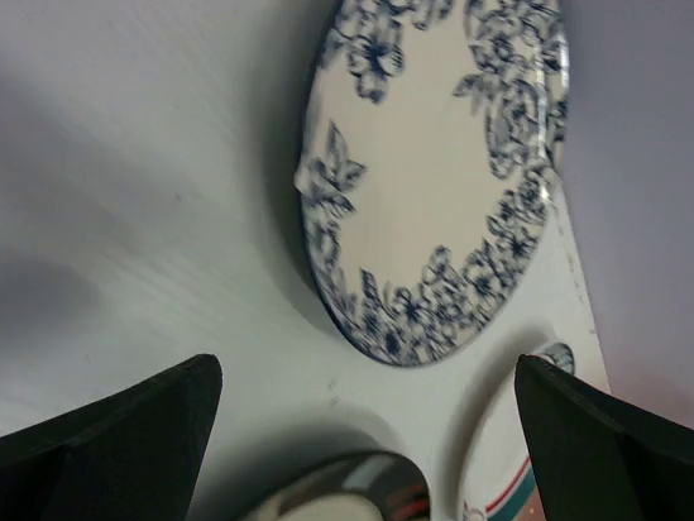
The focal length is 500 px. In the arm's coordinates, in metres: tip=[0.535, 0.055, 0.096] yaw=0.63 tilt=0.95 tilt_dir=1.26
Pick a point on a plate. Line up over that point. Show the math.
Plate: pixel (436, 114)
Going straight down, the gripper lands at: (235, 308)
Error right in the image ≈ 0.118 m
Error up in the image ≈ 0.070 m
Image right, in the arm's axes = (cos(yaw), sin(yaw)) = (cos(0.63), sin(0.63)) = (0.808, 0.589)
Image up, in the arm's axes = (-sin(yaw), cos(yaw)) = (-0.589, 0.808)
Move = error right × image right + error up × image up = 0.118 × (0.808, 0.589) + 0.070 × (-0.589, 0.808) = (0.054, 0.126) m
New position = tip + move = (0.535, 0.055) + (0.054, 0.126) = (0.589, 0.181) m
Length of the move = √(0.054² + 0.126²) = 0.137 m
Lined up before the move (within 0.02 m)? 0.137 ≥ 0.02, so no
